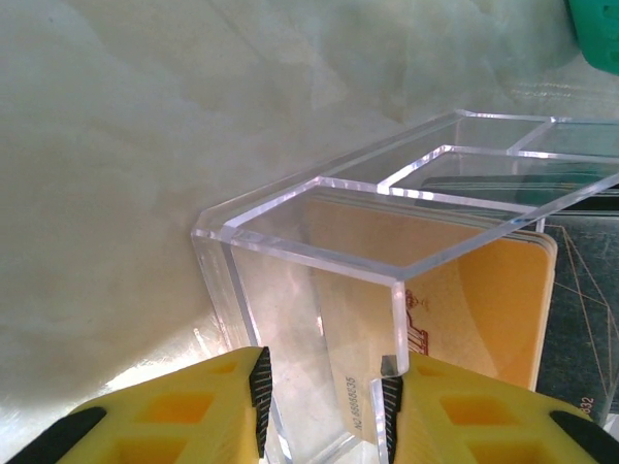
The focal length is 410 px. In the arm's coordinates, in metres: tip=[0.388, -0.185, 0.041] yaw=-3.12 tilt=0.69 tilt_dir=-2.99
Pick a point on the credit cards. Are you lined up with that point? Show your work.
Credit cards: at (484, 299)
Spot straight below the gripper: (270, 319)
Error right in the image ~ 0.022 m
Error up in the image ~ 0.022 m
Image right, in the arm's axes = (cos(yaw), sin(yaw)) = (cos(-3.12), sin(-3.12)) = (-1.000, -0.022)
Image up, in the arm's axes = (-sin(yaw), cos(yaw)) = (0.022, -1.000)
Move = error right * image right + error up * image up = 0.022 * (-1.000, -0.022) + 0.022 * (0.022, -1.000) = (-0.022, -0.022) m
New position = tip + move = (0.388, -0.185) + (-0.022, -0.022) = (0.366, -0.207) m
Length of the move = sqrt((-0.022)**2 + (-0.022)**2) = 0.031 m
Lined up (within 0.02 m)? 0.031 >= 0.02, so no
